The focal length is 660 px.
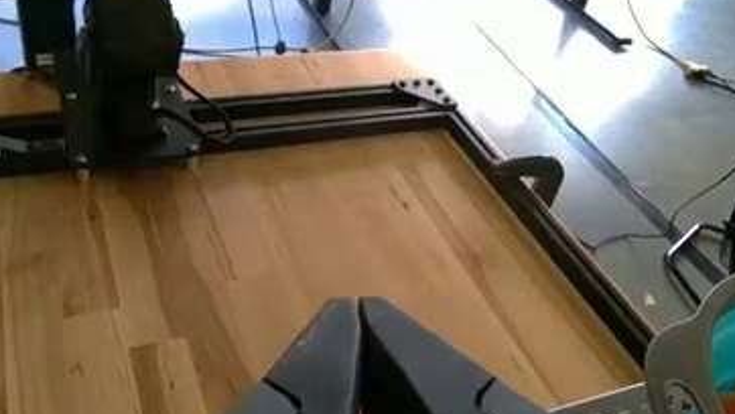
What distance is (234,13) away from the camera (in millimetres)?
2715

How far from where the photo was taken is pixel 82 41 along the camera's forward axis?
22.70 inches

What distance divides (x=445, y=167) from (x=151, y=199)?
322 millimetres

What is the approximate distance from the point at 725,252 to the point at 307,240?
1.60 metres

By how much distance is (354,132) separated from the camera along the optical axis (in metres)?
0.75

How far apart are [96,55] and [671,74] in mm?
3018

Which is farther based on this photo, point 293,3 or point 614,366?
point 293,3

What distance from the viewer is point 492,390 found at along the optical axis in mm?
73

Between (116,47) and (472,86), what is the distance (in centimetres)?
223.9

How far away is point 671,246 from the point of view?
7.036ft

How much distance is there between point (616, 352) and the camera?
0.59 meters

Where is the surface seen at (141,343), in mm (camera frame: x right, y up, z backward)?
(-175, -106, -493)

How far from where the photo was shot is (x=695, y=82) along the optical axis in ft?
10.08

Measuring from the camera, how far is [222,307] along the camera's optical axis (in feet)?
1.75

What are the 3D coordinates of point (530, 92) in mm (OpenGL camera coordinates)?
(651, 462, -2725)

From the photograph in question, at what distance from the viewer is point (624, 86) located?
2.92 m

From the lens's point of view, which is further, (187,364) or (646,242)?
(646,242)

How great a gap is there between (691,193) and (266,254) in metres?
2.17

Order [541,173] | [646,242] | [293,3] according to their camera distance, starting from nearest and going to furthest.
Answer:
[541,173], [646,242], [293,3]

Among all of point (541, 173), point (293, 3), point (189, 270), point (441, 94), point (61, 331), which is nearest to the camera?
point (61, 331)

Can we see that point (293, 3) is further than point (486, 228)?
Yes

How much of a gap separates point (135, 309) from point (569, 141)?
2.22 m

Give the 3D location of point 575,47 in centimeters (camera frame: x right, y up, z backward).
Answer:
(95.1, 73.5, -313.2)
